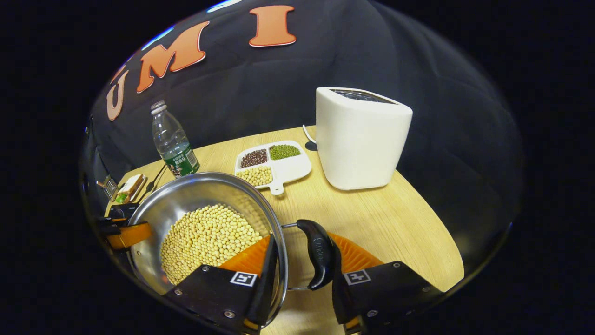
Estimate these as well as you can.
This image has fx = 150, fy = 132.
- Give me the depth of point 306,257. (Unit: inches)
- Approx. 6.0 inches.
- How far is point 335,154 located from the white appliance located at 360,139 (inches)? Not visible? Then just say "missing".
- Approx. 1.8 inches.
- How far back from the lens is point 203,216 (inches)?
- Approx. 7.4 inches.
